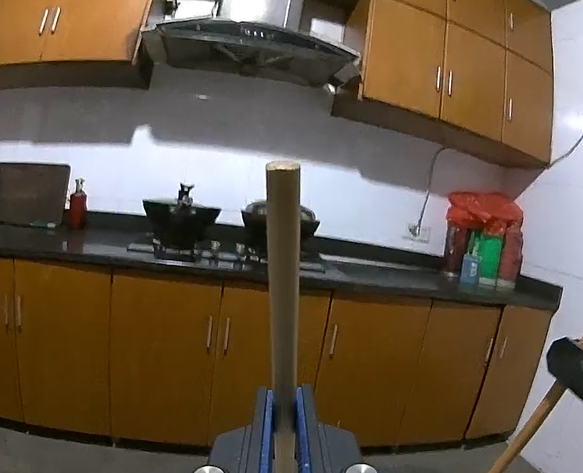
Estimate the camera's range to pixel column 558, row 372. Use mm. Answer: 143 millimetres.
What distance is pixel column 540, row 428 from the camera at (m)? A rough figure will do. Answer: 1.51 metres.
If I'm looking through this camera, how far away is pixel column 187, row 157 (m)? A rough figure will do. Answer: 1.79 metres.
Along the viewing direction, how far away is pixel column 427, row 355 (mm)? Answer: 1488 millimetres.
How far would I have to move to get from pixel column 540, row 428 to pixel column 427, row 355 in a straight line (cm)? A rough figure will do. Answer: 81 centimetres.
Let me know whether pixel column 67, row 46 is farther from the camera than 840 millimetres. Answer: Yes.
